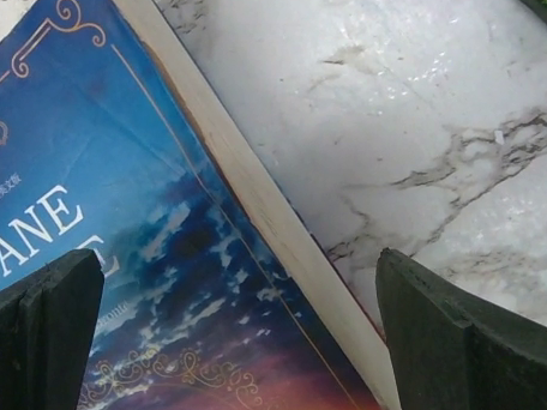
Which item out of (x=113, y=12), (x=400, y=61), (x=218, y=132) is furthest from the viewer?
(x=400, y=61)

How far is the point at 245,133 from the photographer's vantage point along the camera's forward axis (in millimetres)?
194

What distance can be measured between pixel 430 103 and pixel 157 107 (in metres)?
0.10

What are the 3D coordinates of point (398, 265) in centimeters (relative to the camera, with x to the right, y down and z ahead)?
(3.1, 1.5, 13.0)

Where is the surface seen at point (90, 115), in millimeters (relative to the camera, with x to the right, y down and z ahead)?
(-53, -26, 147)

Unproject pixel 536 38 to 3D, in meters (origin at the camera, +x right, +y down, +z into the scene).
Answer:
(0.088, -0.055, 0.174)

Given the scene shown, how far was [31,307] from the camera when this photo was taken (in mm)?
102

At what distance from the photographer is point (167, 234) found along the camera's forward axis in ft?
0.49

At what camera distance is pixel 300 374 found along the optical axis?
15.1 centimetres

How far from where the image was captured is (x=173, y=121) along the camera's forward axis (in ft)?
0.46

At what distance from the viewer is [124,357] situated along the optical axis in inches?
6.48

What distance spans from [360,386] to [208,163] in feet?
0.25

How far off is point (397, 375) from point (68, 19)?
128 mm

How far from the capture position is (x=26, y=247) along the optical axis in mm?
163

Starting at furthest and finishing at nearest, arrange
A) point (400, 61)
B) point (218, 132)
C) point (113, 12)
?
point (400, 61) > point (218, 132) > point (113, 12)

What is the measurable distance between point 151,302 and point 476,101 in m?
0.13

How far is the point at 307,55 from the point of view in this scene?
0.609 ft

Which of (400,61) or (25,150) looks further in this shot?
(400,61)

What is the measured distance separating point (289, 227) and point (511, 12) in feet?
0.34

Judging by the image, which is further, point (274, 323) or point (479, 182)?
point (479, 182)

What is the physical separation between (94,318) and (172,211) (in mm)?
36

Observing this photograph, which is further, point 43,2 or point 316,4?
point 316,4

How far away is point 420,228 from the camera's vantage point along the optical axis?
0.625 ft
